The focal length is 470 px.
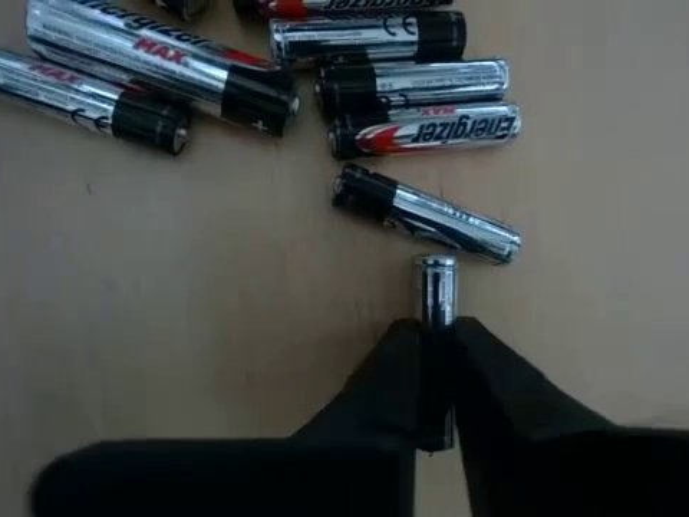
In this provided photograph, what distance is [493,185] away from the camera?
96 mm

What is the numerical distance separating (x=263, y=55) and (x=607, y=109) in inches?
2.94

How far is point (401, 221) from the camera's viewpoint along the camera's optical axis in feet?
0.299

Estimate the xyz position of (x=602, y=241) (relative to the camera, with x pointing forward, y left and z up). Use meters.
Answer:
(0.100, -0.058, 0.004)

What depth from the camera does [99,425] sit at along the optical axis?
0.089m

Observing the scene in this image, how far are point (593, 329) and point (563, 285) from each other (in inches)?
0.50

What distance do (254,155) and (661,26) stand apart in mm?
96

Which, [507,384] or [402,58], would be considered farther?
[402,58]

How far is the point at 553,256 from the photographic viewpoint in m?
0.098

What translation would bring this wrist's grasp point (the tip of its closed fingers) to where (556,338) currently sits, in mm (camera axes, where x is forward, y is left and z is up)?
(-9, -27, 1)

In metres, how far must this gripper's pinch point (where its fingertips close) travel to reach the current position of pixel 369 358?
0.029

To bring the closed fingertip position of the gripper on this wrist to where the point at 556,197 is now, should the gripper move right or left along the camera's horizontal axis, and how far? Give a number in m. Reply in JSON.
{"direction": "right", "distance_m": 0.027}

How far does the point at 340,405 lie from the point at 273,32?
0.223ft

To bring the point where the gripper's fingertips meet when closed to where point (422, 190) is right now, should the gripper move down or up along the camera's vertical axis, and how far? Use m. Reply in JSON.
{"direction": "up", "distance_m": 0.033}

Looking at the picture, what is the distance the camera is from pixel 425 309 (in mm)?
95

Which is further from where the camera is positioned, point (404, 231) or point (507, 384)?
point (404, 231)

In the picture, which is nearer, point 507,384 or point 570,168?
point 507,384

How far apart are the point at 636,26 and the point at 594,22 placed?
0.42 inches

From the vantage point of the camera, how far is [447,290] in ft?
0.311

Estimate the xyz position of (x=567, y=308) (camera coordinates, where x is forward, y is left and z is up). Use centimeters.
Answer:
(9.9, -4.9, -1.1)

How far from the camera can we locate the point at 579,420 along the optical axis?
0.194 ft

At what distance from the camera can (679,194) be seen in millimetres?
102

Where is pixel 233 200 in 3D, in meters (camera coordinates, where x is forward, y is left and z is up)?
(0.091, 0.021, 0.011)

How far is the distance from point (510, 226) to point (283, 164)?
0.048m

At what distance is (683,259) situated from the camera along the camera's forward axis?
0.336 feet
